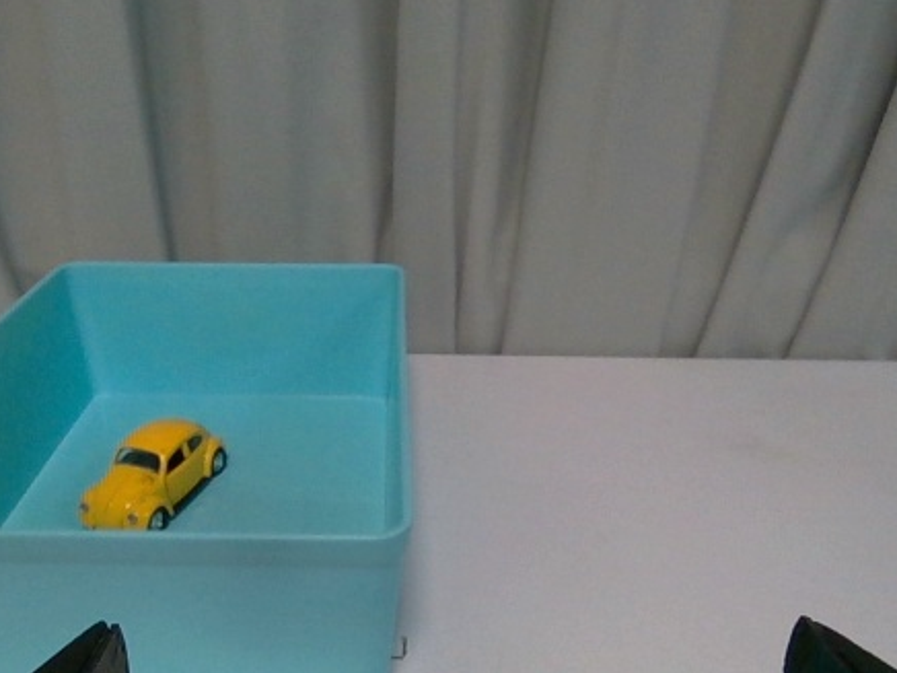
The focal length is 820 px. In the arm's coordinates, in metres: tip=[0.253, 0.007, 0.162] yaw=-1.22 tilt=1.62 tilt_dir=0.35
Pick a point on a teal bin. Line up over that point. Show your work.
Teal bin: at (229, 618)
Spot straight below the gripper: below the picture
Offset right in the picture ≈ -0.062 m
Offset up in the picture ≈ 0.177 m
Picture right, in the arm's axes = (cos(yaw), sin(yaw)) = (cos(-1.22), sin(-1.22)) = (0.344, -0.939)
Picture up, in the arm's axes = (-sin(yaw), cos(yaw)) = (0.939, 0.344)
Move = offset right × picture right + offset up × picture up = -0.062 × (0.344, -0.939) + 0.177 × (0.939, 0.344) = (0.145, 0.119) m
New position = tip + move = (0.253, 0.007) + (0.145, 0.119) = (0.398, 0.126) m
Length of the move = √(0.145² + 0.119²) = 0.188 m
Lined up already (within 0.02 m)? 0.188 ≥ 0.02, so no
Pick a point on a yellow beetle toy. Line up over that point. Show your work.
Yellow beetle toy: at (155, 476)
Spot straight below the gripper: below the picture
Offset right in the picture ≈ -0.124 m
Offset up in the picture ≈ 0.317 m
Picture right, in the arm's axes = (cos(yaw), sin(yaw)) = (cos(-1.22), sin(-1.22)) = (0.344, -0.939)
Picture up, in the arm's axes = (-sin(yaw), cos(yaw)) = (0.939, 0.344)
Move = offset right × picture right + offset up × picture up = -0.124 × (0.344, -0.939) + 0.317 × (0.939, 0.344) = (0.255, 0.225) m
New position = tip + move = (0.253, 0.007) + (0.255, 0.225) = (0.508, 0.232) m
Length of the move = √(0.255² + 0.225²) = 0.340 m
Lined up already (within 0.02 m)? 0.340 ≥ 0.02, so no
